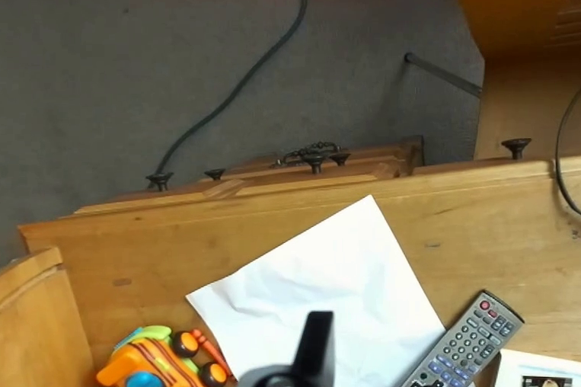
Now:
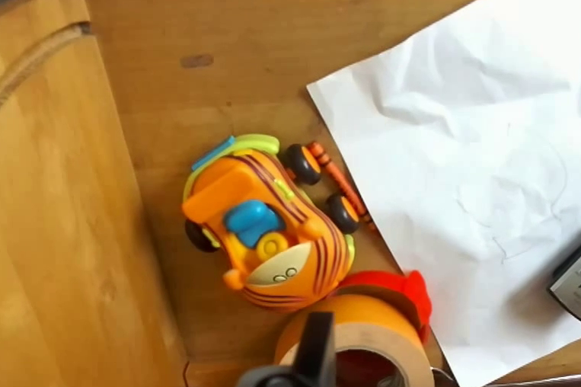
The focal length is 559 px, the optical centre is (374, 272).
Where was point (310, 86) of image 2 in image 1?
[187, 296]
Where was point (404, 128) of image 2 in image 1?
[250, 320]
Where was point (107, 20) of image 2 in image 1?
[72, 261]
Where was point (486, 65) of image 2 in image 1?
[296, 281]
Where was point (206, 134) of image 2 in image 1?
[130, 324]
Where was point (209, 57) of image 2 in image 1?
[128, 279]
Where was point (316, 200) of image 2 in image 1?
[199, 365]
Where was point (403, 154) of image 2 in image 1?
[252, 336]
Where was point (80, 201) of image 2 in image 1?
[32, 375]
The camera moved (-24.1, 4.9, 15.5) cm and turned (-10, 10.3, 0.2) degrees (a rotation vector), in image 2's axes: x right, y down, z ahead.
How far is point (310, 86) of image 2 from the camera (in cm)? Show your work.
Match in image 1: (187, 296)
Lens distortion: small
Corrected for the turn = (187, 296) rotated by (10, -10.3, -0.2) degrees = (64, 197)
Shift in x = 64 - 310 = -246 px
Pixels from centre = 64 - 374 = -310 px
Depth = (focal length × move right - pixels from centre × move ahead) / shift = (559 × (-24.1) - (-310) × 15.5) / (-246) = (-13471.9 - (-4805)) / (-246) = -8666.9 / (-246) = 35.2 cm
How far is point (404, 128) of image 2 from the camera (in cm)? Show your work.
Match in image 1: (250, 320)
Lens distortion: small
Corrected for the turn = (250, 320) rotated by (10, -10.3, -0.2) degrees = (139, 223)
Shift in x = 139 - 404 = -265 px
Pixels from centre = 139 - 374 = -235 px
Depth = (focal length × move right - pixels from centre × move ahead) / shift = (559 × (-24.1) - (-235) × 15.5) / (-265) = (-13471.9 - (-3642.5)) / (-265) = -9829.4 / (-265) = 37.1 cm
